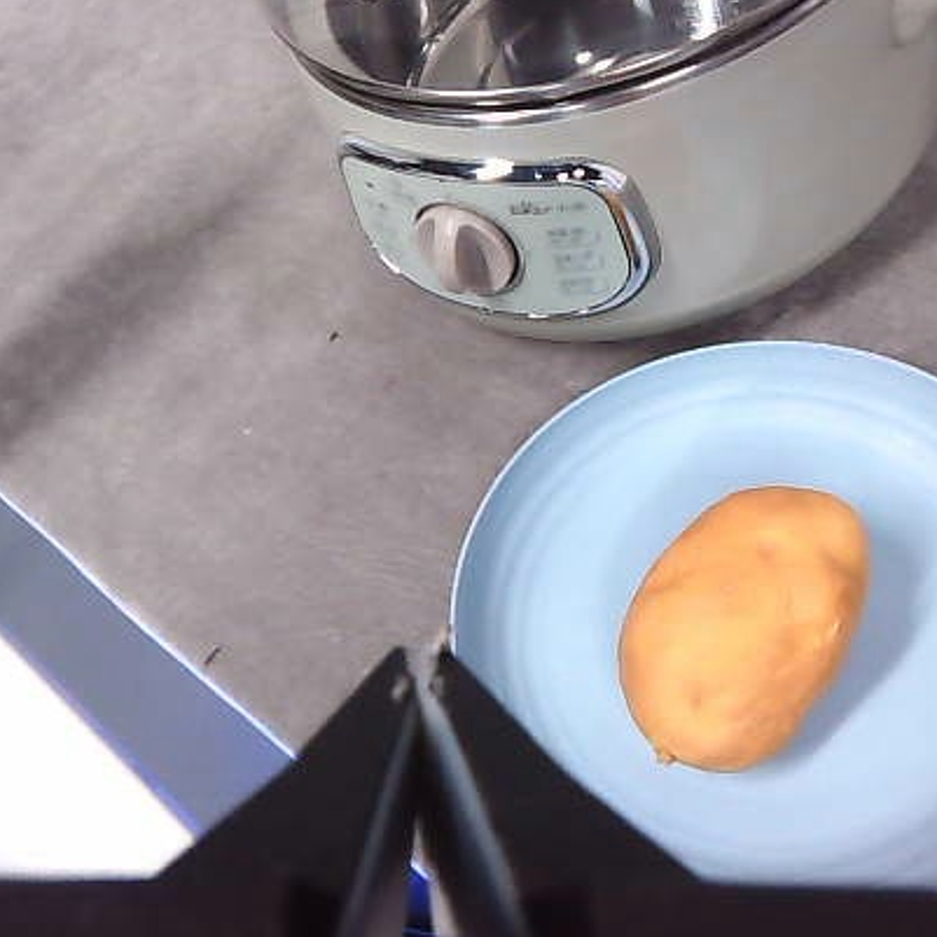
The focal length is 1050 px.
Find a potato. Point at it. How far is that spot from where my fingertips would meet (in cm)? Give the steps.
Where the fingertips would meet: pixel (419, 674), depth: about 13.4 cm
Potato: pixel (741, 620), depth: about 30.2 cm
Forward = object depth - fingertip depth = 30.2 - 13.4 = 16.8 cm
Right of the fingertips: about 9.2 cm
Down from the fingertips: about 1.7 cm
Distance = sqrt(forward^2 + right^2 + down^2) = sqrt(16.8^2 + 9.2^2 + 1.7^2) = 19.2 cm
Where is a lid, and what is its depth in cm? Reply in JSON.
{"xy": [435, 8], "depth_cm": 44.3}
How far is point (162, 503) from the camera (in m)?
0.474
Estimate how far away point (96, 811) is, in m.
0.414
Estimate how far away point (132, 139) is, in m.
0.621
